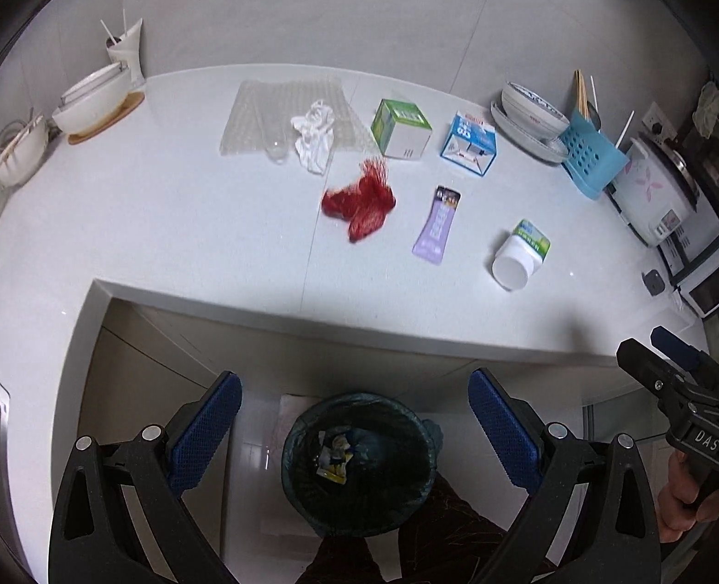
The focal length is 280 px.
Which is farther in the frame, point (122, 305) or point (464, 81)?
point (464, 81)

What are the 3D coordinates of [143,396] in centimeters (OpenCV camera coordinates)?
(-31.1, 15.0, 30.0)

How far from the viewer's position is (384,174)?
11.41 inches

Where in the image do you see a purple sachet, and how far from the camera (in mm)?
(437, 226), 258 mm

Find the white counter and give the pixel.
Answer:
(172, 235)

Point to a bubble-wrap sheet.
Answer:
(243,122)

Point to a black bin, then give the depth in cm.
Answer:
[359, 460], 63.3 cm

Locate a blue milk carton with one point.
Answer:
[469,144]

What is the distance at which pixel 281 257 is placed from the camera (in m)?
0.219

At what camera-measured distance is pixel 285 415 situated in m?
0.696

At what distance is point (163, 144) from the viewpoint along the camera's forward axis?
0.270 m

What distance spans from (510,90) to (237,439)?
47.11 inches

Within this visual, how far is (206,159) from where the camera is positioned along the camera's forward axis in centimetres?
26.2

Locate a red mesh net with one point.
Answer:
[361,205]

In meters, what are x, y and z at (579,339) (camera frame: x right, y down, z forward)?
(0.243, 0.050, 0.239)

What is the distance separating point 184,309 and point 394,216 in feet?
0.679

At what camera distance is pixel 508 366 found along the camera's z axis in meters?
0.331

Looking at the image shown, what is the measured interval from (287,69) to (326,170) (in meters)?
0.375

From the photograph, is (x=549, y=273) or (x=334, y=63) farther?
(x=334, y=63)

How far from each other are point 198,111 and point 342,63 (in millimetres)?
320

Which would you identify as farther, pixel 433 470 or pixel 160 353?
pixel 433 470

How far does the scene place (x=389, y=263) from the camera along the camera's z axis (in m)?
0.234

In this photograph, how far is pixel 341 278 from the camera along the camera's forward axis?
21.9 centimetres
